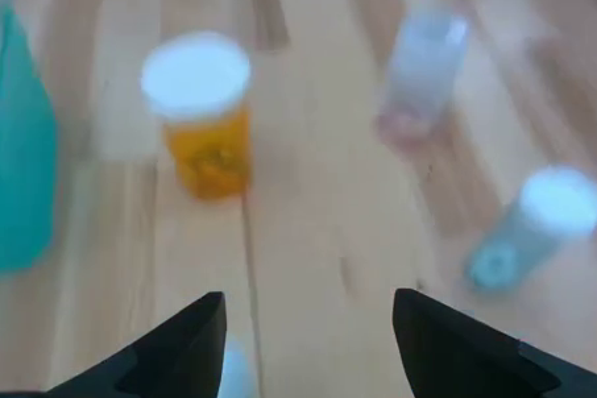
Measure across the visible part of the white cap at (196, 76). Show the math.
True size ≈ 4.6 cm
Opposite edges: (141, 76), (249, 76)
Apparent size = 249 - 141 = 108 px
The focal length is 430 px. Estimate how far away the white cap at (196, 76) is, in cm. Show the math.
Depth = focal length × true size / apparent size = 430 × 4.6 / 108 = 18.3 cm
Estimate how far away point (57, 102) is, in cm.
27.0
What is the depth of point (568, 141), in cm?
24.2
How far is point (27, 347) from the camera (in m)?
0.19
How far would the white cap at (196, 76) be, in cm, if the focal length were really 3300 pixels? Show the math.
Depth = focal length × true size / apparent size = 3300 × 4.6 / 108 = 140.6 cm
